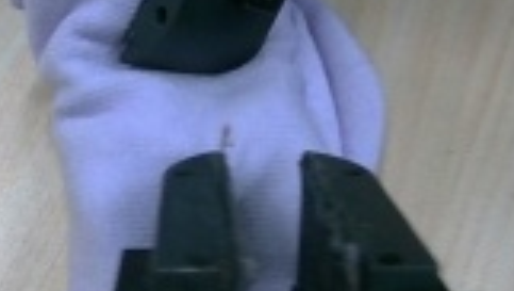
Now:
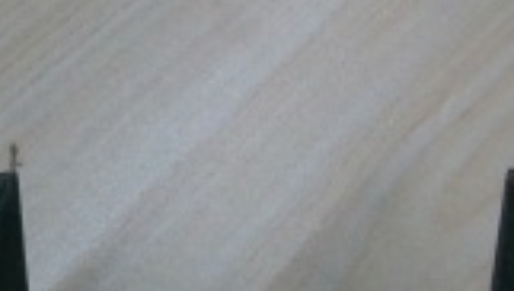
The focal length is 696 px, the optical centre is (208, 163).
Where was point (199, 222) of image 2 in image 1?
out of view
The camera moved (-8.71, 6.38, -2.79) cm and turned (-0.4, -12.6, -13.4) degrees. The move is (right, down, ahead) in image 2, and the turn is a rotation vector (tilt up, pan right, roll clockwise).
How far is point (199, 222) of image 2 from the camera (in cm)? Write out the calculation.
Match in image 1: out of view, so can't triangulate
Estimated depth: about 12.6 cm
